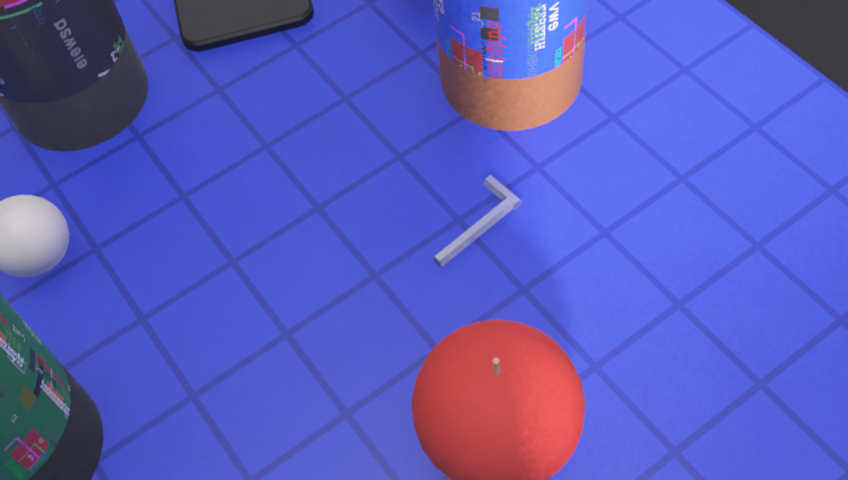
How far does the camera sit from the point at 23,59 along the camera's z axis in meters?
0.483

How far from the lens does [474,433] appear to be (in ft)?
1.248

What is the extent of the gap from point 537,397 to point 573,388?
1.9cm

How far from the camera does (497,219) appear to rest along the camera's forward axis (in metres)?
0.494

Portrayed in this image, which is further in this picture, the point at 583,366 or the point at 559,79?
the point at 559,79

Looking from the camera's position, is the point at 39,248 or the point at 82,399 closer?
the point at 82,399

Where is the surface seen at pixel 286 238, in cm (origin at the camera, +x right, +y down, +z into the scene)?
(-6.8, -0.1, 50.2)

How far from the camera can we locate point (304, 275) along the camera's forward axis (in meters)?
0.490

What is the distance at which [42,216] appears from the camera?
1.571 feet

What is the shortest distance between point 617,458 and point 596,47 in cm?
23.2

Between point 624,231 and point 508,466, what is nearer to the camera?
point 508,466

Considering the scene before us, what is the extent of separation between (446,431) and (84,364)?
18.9 cm

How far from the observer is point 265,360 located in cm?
46.8

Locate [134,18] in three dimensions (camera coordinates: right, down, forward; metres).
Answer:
(-0.169, -0.129, 0.593)

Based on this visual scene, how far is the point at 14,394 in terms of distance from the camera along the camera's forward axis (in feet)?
1.227

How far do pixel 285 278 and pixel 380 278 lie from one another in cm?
4.6

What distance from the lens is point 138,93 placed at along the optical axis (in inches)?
21.59

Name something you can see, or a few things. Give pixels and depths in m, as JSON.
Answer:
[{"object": "ball", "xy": [31, 236], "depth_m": 0.474}]
